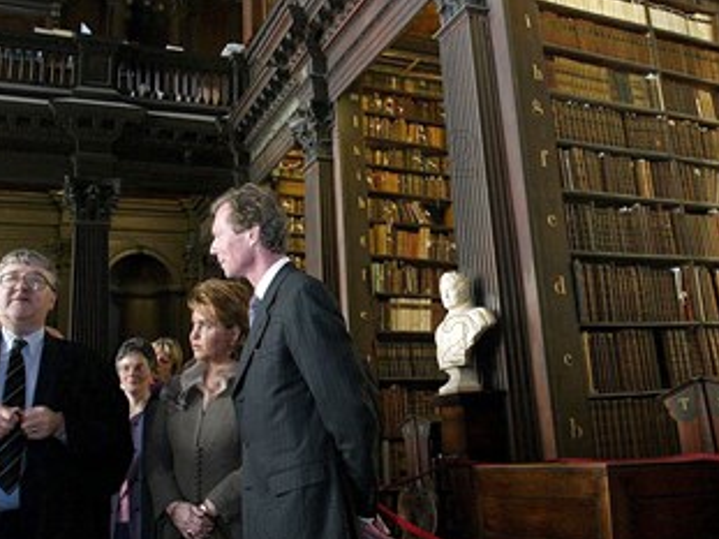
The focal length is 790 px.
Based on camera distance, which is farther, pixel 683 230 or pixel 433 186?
pixel 433 186

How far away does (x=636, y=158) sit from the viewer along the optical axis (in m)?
4.10

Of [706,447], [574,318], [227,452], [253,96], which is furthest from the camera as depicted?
[253,96]

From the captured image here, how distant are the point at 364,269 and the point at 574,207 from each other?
1924 millimetres

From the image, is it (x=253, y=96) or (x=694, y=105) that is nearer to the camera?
(x=694, y=105)

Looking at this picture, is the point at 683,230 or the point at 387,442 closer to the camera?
the point at 683,230

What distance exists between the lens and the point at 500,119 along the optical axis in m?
3.81

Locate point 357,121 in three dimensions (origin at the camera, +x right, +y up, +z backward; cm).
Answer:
(-1, 108, -570)

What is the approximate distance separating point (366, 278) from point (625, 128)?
2.07m

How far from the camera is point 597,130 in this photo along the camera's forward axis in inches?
157

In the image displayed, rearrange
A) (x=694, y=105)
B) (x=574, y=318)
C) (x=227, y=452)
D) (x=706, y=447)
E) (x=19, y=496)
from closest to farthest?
1. (x=19, y=496)
2. (x=227, y=452)
3. (x=706, y=447)
4. (x=574, y=318)
5. (x=694, y=105)

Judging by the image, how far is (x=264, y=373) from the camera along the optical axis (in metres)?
1.78

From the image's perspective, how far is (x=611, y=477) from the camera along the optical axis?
7.71 ft

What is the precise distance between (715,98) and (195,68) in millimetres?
5426

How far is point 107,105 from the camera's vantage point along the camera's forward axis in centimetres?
760

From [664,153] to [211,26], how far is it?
7.88 m

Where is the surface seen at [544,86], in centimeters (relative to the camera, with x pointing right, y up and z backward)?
(90, 89, -379)

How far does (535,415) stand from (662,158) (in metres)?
1.63

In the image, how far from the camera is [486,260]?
12.1ft

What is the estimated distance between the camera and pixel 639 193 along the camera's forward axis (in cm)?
405

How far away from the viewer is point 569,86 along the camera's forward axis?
157 inches

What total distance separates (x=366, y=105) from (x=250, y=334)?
4.17 meters

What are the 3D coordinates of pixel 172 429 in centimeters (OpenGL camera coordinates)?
(-51, -43, -222)
